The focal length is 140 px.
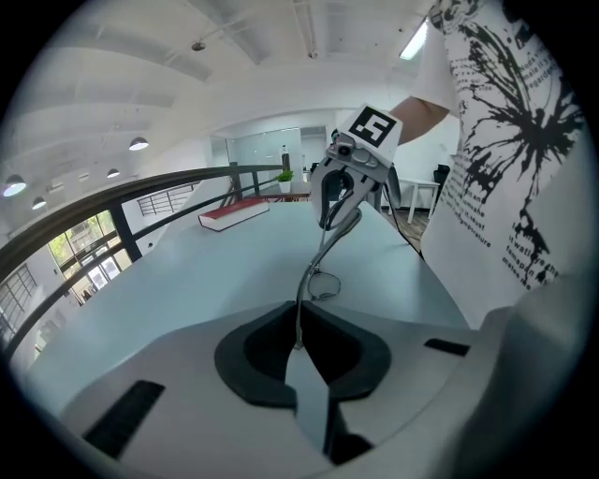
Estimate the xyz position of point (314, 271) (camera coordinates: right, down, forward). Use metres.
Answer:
(0.030, 0.071, 0.258)

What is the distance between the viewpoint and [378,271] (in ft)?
0.800

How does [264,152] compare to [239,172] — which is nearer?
[239,172]

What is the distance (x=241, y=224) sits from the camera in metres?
0.532

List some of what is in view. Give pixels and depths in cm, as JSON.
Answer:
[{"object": "red book", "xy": [234, 216], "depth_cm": 52.5}, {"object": "lenses", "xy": [322, 284], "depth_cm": 23.2}]

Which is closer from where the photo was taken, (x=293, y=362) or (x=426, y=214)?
(x=293, y=362)

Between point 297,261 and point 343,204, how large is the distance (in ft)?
0.515

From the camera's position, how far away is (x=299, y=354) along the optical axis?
0.437 ft

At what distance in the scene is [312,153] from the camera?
528.9 cm

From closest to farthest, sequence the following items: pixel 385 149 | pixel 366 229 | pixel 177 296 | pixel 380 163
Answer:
pixel 385 149, pixel 380 163, pixel 177 296, pixel 366 229

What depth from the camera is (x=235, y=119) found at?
108.34 inches

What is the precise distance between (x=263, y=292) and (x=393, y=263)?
263 mm

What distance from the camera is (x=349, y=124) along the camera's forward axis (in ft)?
0.551

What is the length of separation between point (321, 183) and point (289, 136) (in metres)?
5.415

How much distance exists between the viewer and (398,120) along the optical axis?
0.135m

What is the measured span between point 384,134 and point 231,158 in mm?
6043

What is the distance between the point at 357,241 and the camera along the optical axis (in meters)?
0.348

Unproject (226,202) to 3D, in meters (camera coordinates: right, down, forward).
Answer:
(-1.893, -0.831, 3.423)
